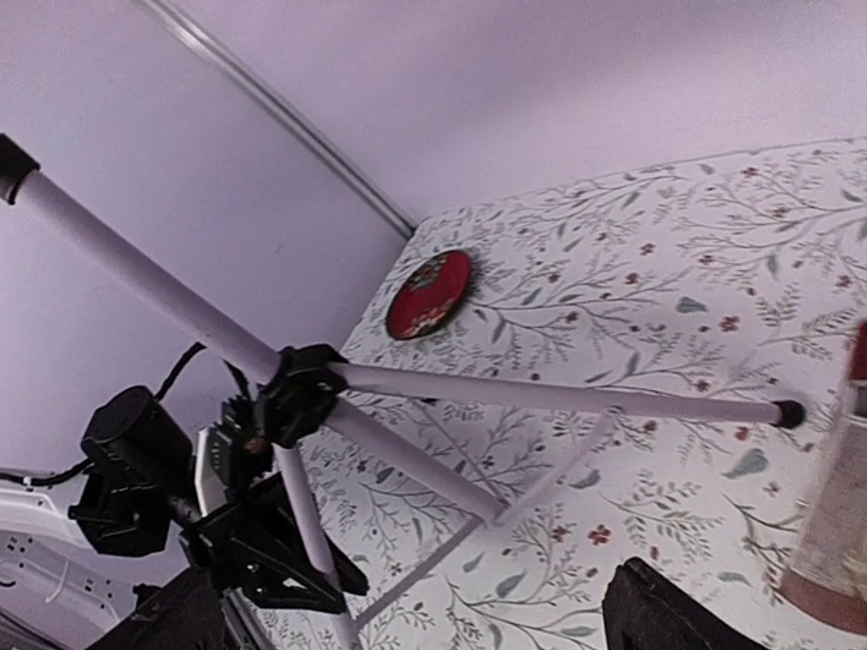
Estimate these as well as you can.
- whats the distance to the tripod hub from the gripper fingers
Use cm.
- 15.4cm.
